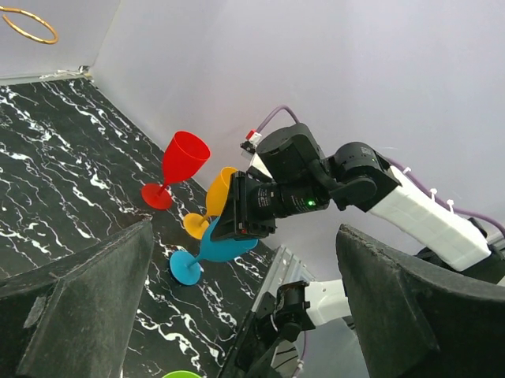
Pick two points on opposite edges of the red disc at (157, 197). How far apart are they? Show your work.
Physical span ~ 7.5 cm
Edges: (143, 186), (169, 207)
Apparent span = sqrt((169 - 143)**2 + (207 - 186)**2) = 33 px
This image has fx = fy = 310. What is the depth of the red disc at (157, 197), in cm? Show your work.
Distance from the camera = focal length * physical span / apparent span = 310 * 7.5 / 33 = 70.5 cm
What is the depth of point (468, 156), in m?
0.640
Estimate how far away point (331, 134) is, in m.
0.711
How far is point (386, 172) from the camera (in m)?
0.384
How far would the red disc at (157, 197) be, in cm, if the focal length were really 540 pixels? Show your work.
Distance from the camera = focal length * physical span / apparent span = 540 * 7.5 / 33 = 122.7 cm
